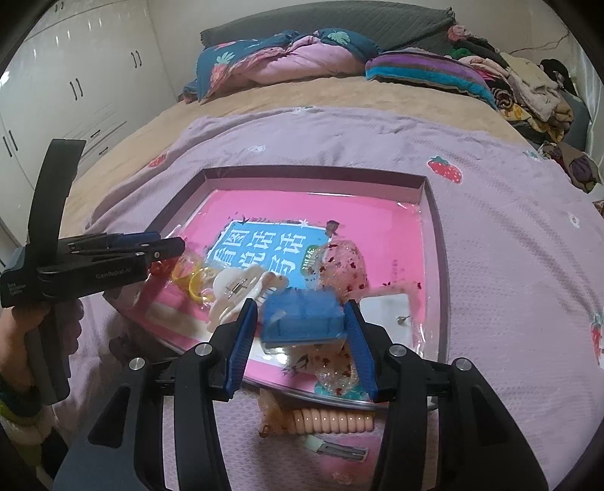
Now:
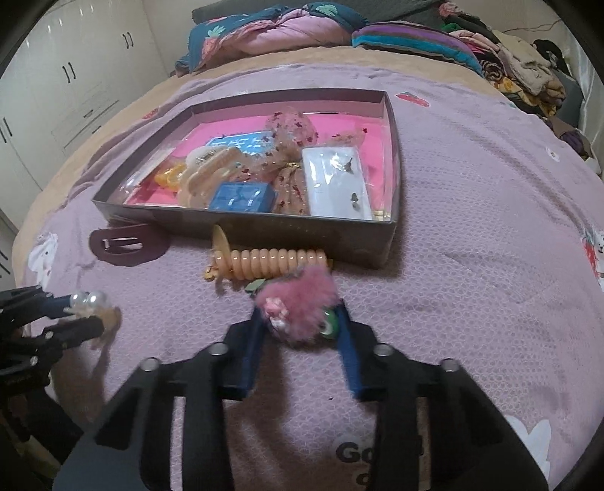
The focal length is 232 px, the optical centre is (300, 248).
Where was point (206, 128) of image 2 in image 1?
[222, 201]
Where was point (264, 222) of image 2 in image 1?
[319, 402]
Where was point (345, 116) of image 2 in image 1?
[380, 202]
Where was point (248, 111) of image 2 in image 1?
[270, 185]
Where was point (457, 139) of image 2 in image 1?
[494, 234]
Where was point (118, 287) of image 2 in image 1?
hidden
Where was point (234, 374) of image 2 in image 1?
on the gripper
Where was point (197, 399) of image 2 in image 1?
on the gripper
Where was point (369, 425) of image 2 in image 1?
out of view
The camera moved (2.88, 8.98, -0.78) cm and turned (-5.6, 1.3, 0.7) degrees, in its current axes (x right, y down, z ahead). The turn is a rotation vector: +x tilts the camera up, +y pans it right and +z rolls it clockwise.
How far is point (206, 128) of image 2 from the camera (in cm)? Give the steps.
Same point in image 1: (222, 201)
Lens distortion: too large to triangulate
Estimated depth ≈ 30.1 cm
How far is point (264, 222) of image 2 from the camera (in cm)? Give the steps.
Same point in image 1: (319, 402)
Lens distortion: too large to triangulate
Estimated depth ≈ 12.5 cm
